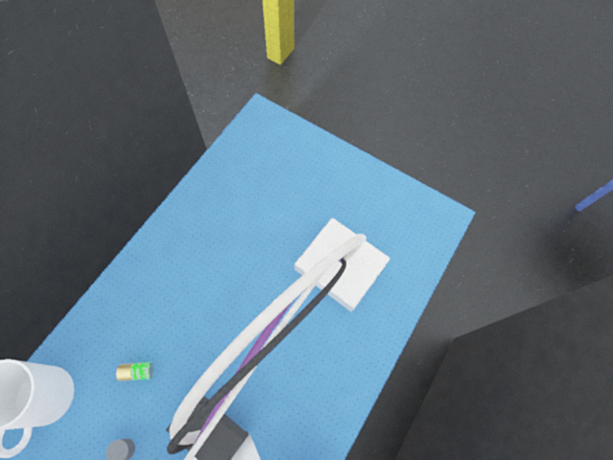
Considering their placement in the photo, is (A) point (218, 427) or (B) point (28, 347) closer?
(A) point (218, 427)

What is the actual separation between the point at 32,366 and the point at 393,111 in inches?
65.62

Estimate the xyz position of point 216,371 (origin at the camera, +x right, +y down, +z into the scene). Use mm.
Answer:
(-91, 143, 431)

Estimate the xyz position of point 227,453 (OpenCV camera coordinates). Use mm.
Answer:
(-107, 303, 575)

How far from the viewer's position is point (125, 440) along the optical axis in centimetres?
64.1

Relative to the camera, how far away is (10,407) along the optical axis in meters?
0.652

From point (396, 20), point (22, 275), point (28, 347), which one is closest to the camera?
point (22, 275)

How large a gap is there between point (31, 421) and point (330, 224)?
54.0 cm

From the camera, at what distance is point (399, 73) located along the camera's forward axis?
1974 mm

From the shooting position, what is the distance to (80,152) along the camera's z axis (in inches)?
35.67

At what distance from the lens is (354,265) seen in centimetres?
73.5

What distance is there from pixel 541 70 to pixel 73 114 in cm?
202.2

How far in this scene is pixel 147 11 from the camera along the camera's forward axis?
2.835 ft

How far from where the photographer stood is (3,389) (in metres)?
0.642

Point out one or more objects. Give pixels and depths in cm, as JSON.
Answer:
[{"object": "mug", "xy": [41, 402], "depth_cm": 59.8}]

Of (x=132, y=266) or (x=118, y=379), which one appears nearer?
(x=118, y=379)

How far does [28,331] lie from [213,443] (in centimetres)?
74.8

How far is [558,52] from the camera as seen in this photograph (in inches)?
80.55
